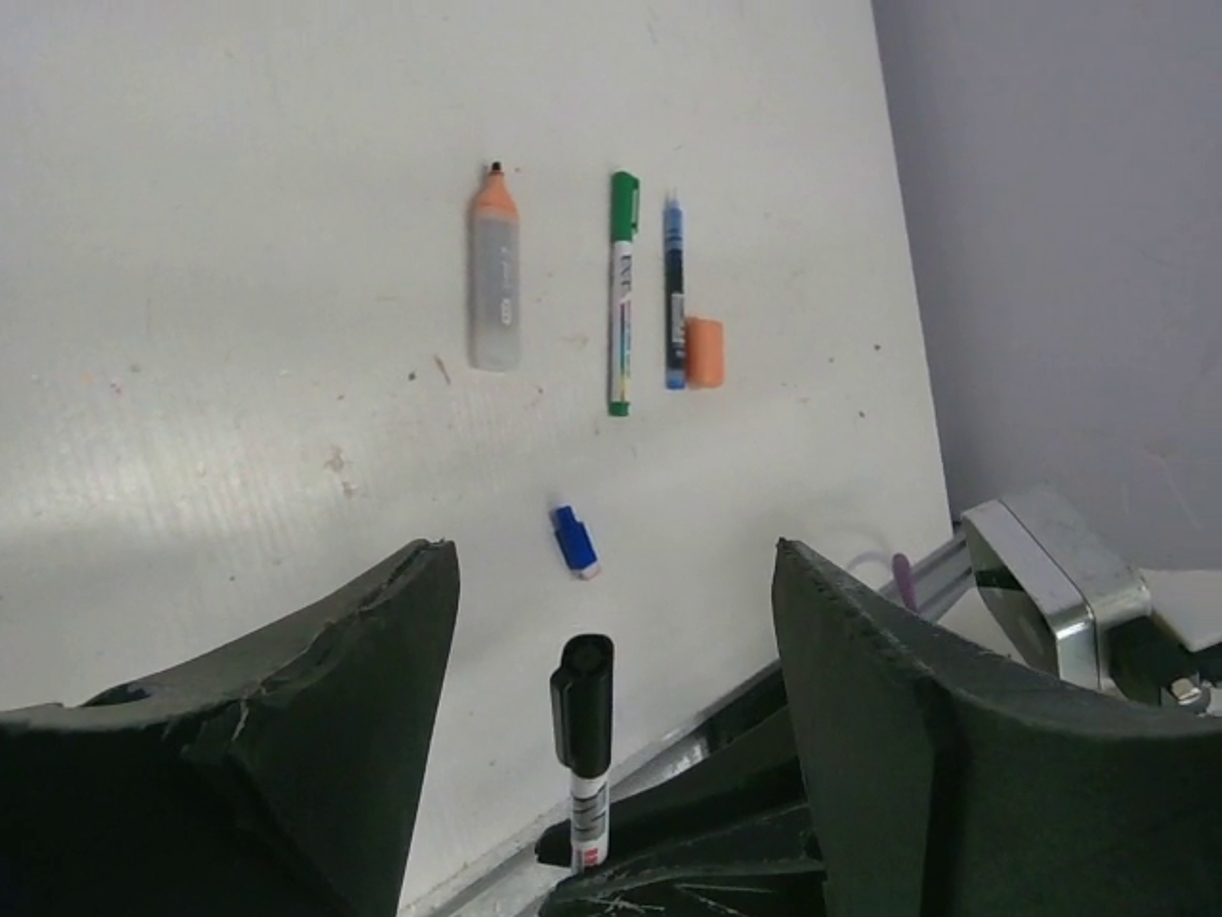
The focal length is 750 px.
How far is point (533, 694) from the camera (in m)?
0.383
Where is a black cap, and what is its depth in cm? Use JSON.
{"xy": [587, 660], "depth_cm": 16.1}
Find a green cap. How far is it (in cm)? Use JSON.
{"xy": [625, 190], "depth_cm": 42.7}
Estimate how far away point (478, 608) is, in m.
0.364
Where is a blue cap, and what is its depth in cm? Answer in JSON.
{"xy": [575, 543], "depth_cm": 39.2}
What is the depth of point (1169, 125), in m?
0.550
